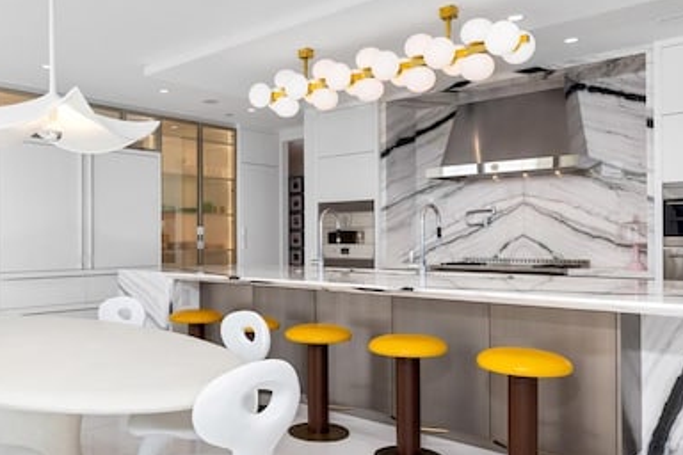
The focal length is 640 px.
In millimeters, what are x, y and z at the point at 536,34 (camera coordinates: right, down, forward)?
(1218, -1229, 4319)

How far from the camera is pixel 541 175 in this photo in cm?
557

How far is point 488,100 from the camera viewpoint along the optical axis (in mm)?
5702

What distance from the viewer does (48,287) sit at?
17.7 feet

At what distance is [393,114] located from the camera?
19.5 feet

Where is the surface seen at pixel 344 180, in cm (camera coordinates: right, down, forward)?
(1, -44, 611)

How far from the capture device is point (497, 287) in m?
3.17

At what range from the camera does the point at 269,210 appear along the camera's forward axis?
7.59 m

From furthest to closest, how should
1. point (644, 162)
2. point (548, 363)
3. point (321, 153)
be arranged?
point (321, 153) → point (644, 162) → point (548, 363)

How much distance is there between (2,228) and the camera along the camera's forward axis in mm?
5093

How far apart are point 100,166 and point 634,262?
4605mm

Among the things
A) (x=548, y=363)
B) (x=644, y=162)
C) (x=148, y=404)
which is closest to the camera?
(x=148, y=404)

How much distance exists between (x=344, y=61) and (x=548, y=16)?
4.45 feet

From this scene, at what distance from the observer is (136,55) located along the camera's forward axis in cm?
457

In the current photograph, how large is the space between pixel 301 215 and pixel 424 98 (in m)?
2.36

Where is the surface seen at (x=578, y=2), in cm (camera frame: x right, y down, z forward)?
(125, -121, 368)

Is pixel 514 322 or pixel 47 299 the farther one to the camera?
pixel 47 299

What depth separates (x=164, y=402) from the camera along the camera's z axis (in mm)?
1607

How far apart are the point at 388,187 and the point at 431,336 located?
2.73m

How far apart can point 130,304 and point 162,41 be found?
6.51 ft

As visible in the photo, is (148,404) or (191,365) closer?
(148,404)

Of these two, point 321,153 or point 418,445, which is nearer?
point 418,445

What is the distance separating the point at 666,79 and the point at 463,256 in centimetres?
214
